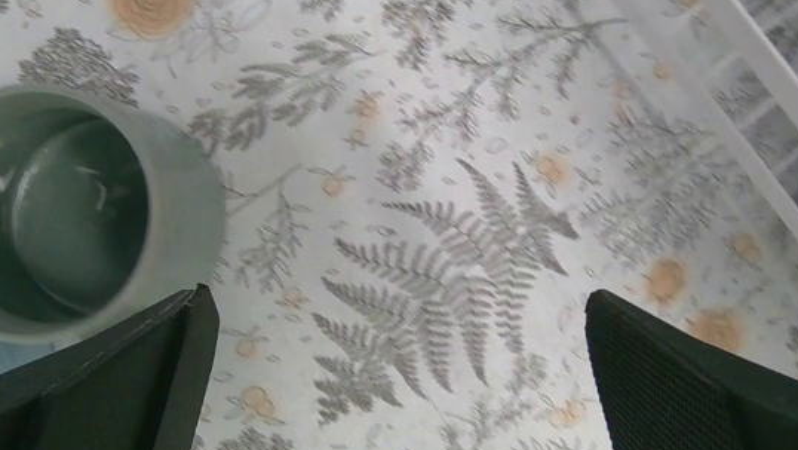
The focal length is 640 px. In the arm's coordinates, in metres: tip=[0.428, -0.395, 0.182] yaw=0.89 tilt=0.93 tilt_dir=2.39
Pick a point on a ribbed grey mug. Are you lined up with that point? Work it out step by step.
Ribbed grey mug: at (60, 210)
Where the gripper would land if it went straight down: (371, 273)
Offset right in the picture ≈ -0.148 m
Offset up in the picture ≈ 0.030 m
Picture right, in the arm's axes = (cos(yaw), sin(yaw)) = (cos(0.89), sin(0.89)) = (0.629, 0.777)
Picture up, in the arm's axes = (-sin(yaw), cos(yaw)) = (-0.777, 0.629)
Move = offset right * picture right + offset up * picture up = -0.148 * (0.629, 0.777) + 0.030 * (-0.777, 0.629) = (-0.116, -0.096) m
Target = tip + move = (0.428, -0.395) + (-0.116, -0.096) = (0.312, -0.491) m
Distance to move = sqrt((-0.116)^2 + (-0.096)^2) = 0.151 m
Lined up (within 0.02 m)? 0.151 >= 0.02, so no
